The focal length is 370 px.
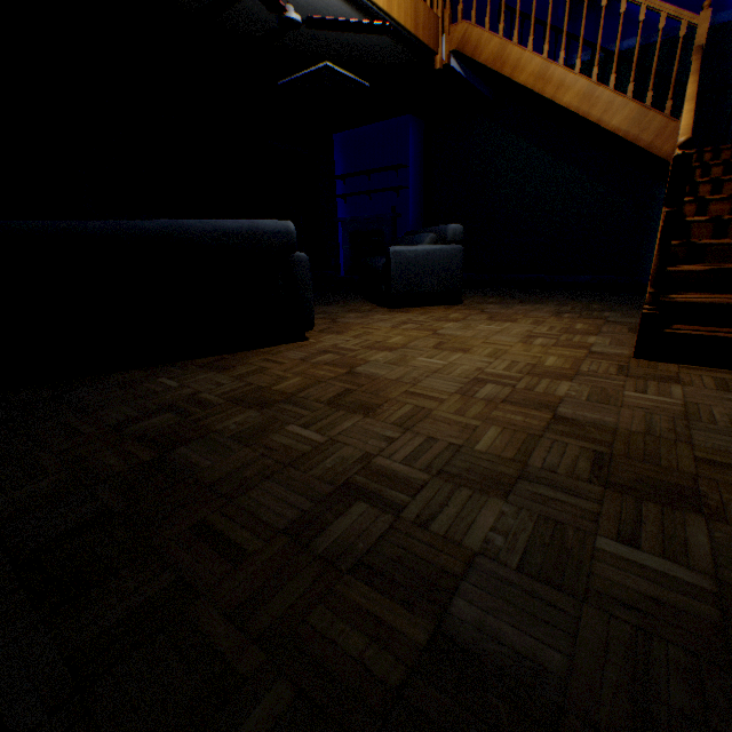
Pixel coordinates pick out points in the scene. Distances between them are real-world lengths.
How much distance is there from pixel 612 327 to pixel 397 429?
2774 mm

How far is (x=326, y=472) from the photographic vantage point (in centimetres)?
136

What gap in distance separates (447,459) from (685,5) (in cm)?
780

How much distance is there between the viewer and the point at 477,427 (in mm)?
1652

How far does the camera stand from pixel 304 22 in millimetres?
3408

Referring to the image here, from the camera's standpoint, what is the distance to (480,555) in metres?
0.98

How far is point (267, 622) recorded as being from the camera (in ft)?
2.70

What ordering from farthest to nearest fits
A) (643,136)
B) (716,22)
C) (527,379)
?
(716,22), (643,136), (527,379)

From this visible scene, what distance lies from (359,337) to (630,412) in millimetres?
2105

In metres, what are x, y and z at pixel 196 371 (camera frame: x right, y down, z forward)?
(-1.19, 0.04, 2.57)

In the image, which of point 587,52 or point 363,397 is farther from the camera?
point 587,52

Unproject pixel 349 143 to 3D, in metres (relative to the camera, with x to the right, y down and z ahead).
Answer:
(-0.37, -4.98, 8.19)

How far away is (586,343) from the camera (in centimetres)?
288

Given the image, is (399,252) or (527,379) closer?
(527,379)

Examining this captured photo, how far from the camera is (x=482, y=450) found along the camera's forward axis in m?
1.47

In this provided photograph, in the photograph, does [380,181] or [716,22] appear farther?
[380,181]

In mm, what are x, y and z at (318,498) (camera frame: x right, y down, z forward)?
(-159, 442, 1226)

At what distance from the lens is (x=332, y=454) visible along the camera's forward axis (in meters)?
1.48

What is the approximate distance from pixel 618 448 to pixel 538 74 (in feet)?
17.1

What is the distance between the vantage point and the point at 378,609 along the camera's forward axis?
85 centimetres

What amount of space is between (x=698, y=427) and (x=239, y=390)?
2.27 meters

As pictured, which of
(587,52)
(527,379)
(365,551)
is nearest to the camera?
(365,551)

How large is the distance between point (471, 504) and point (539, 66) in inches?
223
